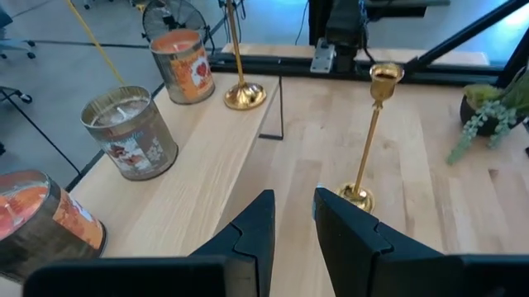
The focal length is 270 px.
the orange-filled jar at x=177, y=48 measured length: 11.1 centimeters
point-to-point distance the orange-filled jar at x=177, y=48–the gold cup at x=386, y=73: 28.5 centimeters
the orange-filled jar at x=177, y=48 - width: 7.2 centimeters
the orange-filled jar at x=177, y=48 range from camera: 38.6 centimeters
